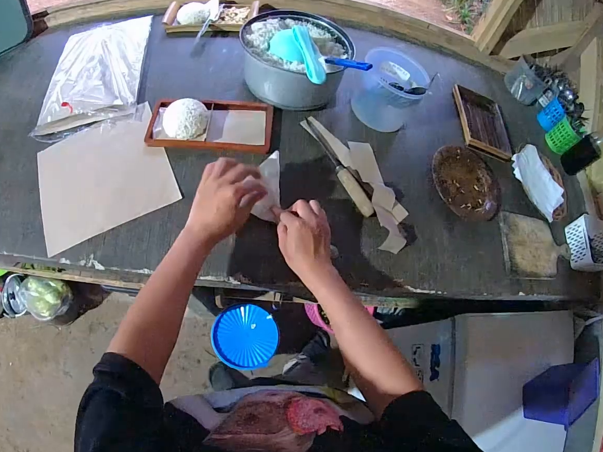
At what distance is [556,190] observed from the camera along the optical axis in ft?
2.478

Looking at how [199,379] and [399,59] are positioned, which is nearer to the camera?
[399,59]

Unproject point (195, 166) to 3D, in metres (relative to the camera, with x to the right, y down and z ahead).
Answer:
(-0.201, -0.117, 0.588)

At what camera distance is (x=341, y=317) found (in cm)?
43.2

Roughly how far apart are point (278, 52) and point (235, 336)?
1003mm

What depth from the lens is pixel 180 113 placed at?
0.562 m

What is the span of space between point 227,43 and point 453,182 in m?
0.646

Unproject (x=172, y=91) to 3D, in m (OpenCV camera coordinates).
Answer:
(-0.283, -0.312, 0.637)

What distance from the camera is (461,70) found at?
0.885 meters

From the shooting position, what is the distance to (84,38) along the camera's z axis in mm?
658

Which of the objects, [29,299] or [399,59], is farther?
[29,299]

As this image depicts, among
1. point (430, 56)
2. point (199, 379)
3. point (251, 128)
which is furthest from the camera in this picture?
point (199, 379)

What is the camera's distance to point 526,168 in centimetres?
73.5

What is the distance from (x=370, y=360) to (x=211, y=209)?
0.304 meters

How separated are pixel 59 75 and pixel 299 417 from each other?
3.090 ft

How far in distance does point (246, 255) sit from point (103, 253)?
259 mm

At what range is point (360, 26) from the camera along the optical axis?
2.754ft

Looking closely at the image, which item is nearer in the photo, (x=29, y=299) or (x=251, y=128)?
(x=251, y=128)

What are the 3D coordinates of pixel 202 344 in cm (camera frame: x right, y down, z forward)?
(-43.9, 53.4, 132.3)

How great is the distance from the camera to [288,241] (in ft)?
1.606

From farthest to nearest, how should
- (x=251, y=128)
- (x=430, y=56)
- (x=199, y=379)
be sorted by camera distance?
(x=199, y=379), (x=430, y=56), (x=251, y=128)

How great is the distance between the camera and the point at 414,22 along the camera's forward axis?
84.2 cm

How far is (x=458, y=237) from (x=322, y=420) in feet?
1.560
